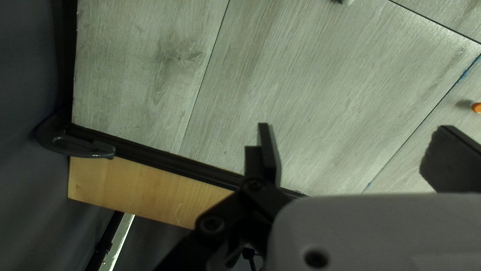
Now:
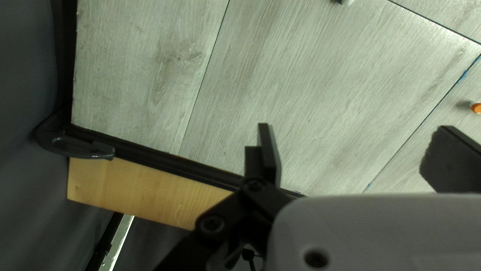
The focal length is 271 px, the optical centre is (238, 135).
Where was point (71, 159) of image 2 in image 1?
[72, 158]
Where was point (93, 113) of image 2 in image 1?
[93, 112]
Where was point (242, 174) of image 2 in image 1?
[242, 173]
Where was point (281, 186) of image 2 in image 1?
[281, 185]
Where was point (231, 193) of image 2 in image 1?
[231, 192]
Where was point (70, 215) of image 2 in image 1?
[70, 214]
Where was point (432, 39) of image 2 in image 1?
[432, 38]
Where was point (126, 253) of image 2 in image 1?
[126, 252]
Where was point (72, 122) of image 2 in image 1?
[72, 121]
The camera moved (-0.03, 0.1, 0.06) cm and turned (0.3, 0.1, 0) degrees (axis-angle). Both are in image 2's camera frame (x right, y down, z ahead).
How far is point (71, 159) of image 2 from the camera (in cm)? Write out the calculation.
Match in image 1: (72, 158)
Lens distortion: small
Corrected for the turn = (72, 158) rotated by (-0.3, -0.1, 0) degrees = (71, 159)
Disparity in x = 71 − 71 = 0 px, too small to triangulate
Estimated depth ≈ 42.2 cm
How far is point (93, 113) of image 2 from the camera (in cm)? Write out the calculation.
Match in image 1: (93, 112)
Lens distortion: small
Corrected for the turn = (93, 112) rotated by (-0.3, -0.1, 0) degrees = (92, 113)
Disparity in x = 92 − 93 = -1 px, too small to triangulate
Estimated depth ≈ 37.7 cm
